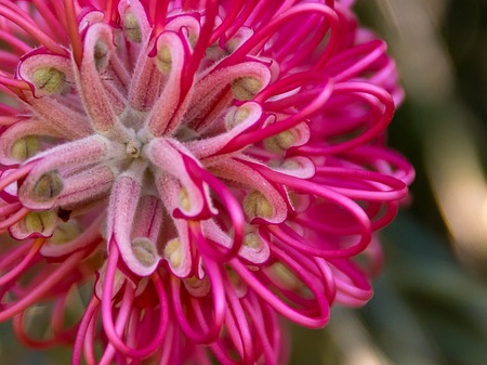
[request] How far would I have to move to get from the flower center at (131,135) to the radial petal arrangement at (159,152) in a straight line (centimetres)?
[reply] About 0.6 centimeters.
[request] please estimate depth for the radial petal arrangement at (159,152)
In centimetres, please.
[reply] Around 18.3 centimeters.
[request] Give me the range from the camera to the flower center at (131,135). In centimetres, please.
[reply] Somewhere near 18.7 centimeters.
